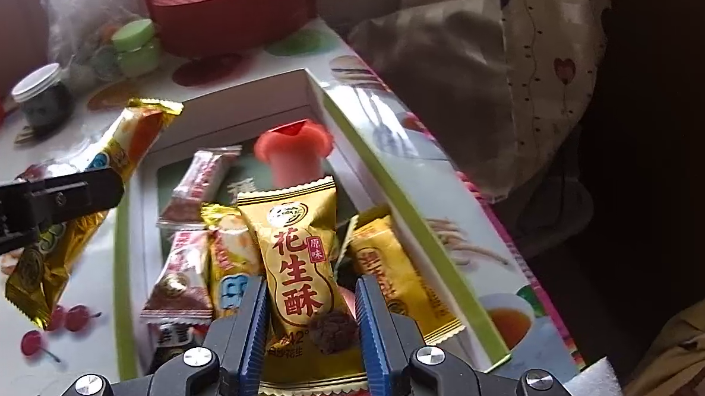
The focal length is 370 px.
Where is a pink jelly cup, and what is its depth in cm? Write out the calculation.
Location: (293, 154)
Edge pixels: (262, 161), (332, 145)
Span in pixels = √((332 − 262)² + (161 − 145)²) = 72 px
Physical span ≈ 4.3 cm
Depth = focal length × physical span ÷ span in pixels = 370 × 4.3 ÷ 72 = 22.1 cm
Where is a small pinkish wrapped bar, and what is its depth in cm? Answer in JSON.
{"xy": [201, 183], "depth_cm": 21.7}
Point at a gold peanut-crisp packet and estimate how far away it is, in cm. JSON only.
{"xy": [302, 263], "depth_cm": 11.6}
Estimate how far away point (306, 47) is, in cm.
39.2
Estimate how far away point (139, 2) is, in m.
0.409
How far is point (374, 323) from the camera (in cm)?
9.3
